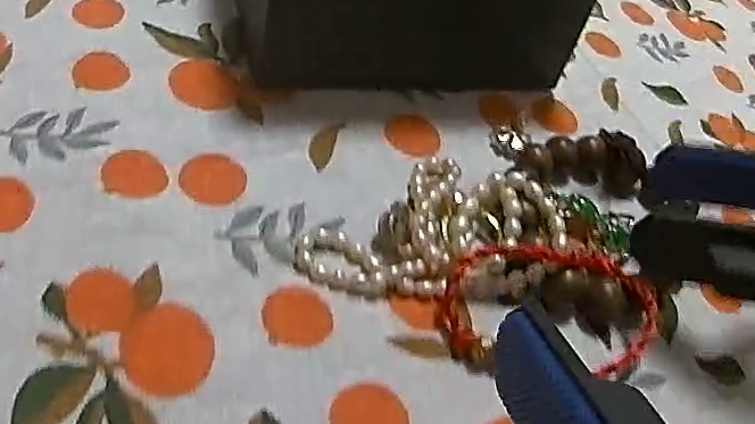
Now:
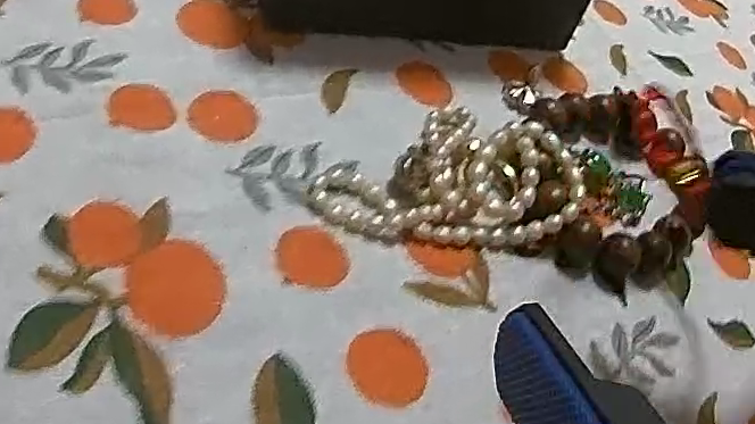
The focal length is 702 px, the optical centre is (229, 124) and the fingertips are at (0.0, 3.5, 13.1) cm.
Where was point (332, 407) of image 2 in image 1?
out of view
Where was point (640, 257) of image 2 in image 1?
[625, 299]
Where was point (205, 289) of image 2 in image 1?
[195, 350]
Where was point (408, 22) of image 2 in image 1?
[397, 72]
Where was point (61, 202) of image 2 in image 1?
[59, 271]
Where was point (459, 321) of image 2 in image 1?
[441, 373]
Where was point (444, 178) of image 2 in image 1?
[427, 233]
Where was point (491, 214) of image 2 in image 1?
[474, 265]
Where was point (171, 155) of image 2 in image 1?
[162, 220]
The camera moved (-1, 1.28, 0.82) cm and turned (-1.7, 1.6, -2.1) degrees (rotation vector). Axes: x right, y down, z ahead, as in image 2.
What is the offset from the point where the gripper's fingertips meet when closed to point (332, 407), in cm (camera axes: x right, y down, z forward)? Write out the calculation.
Match in image 1: out of view, so can't triangulate
Depth: about 14.9 cm
Right of the camera: about 2.3 cm
Down from the camera: about 6.4 cm
From the fingertips = (right, down, depth) - fingertips = (2.3, 6.4, 14.9) - (0.0, 3.5, 13.1) = (2.3, 2.9, 1.8) cm
Between the fingers? no
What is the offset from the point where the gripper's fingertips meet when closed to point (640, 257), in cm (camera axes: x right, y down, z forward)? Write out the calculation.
Match in image 1: (625, 299)
Lens distortion: too large to triangulate
Depth: about 18.1 cm
Right of the camera: about 12.3 cm
Down from the camera: about 4.0 cm
From the fingertips = (right, down, depth) - fingertips = (12.3, 4.0, 18.1) - (0.0, 3.5, 13.1) = (12.3, 0.5, 5.0) cm
Between the fingers? no
